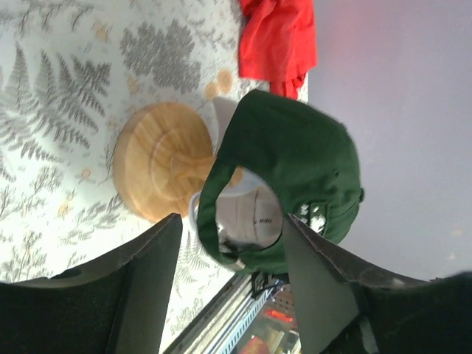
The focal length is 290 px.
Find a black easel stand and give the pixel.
I don't see any black easel stand in this image.

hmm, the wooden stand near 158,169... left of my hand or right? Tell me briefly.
Relative to the end effector, the wooden stand near 158,169 falls on the left.

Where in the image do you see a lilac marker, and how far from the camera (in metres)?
I can't answer that: there isn't a lilac marker in the photo.

